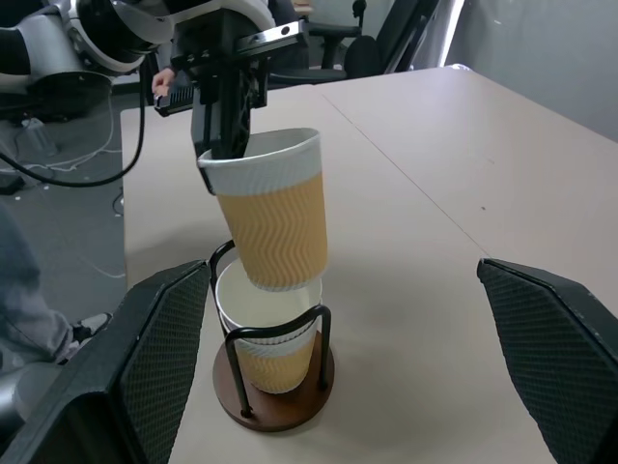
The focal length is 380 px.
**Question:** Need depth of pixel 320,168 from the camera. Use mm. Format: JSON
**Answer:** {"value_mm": 213}

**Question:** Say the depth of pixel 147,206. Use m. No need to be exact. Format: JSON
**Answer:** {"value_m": 0.50}

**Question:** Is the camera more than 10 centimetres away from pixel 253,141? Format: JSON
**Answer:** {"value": true}

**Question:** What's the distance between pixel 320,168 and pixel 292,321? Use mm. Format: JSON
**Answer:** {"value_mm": 91}

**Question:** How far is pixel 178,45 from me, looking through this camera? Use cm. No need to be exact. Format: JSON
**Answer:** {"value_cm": 24}

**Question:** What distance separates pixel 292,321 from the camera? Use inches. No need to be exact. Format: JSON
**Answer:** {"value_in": 9}

